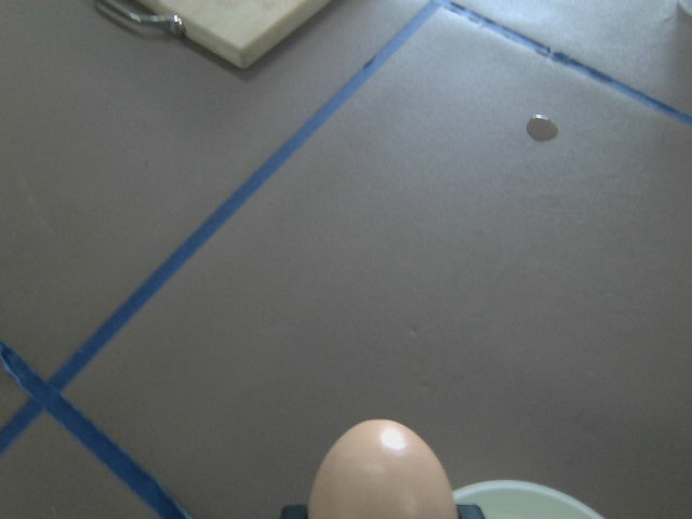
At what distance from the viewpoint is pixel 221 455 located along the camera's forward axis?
24.4 cm

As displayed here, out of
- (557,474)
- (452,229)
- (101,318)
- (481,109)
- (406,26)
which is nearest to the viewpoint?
(557,474)

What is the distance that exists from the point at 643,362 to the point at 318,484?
213 millimetres

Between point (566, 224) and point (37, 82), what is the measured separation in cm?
37.9

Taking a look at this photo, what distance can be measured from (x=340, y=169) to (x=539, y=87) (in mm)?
173

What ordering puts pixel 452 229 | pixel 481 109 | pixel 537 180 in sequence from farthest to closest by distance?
pixel 481 109 → pixel 537 180 → pixel 452 229

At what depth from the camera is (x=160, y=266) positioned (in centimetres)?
29.3

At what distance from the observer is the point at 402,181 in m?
0.331

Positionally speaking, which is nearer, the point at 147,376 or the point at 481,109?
the point at 147,376

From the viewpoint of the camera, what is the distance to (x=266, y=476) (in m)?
0.241

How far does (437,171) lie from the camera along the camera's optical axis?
336 millimetres

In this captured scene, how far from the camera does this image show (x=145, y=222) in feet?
1.008

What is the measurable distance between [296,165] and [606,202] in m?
0.204

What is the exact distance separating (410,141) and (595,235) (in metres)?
0.134

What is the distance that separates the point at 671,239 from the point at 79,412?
0.356 metres

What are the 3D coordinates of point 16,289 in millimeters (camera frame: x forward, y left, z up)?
(282, 186, -15)

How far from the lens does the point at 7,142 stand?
333 mm

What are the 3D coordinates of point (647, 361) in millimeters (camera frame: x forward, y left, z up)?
(275, -165, -54)

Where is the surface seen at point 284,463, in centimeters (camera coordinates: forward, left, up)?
(24.4, 3.0, -9.7)

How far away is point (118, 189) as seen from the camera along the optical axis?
318mm

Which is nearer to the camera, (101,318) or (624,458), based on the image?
(624,458)

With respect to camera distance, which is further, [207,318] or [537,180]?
[537,180]

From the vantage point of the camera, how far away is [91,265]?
0.291 metres
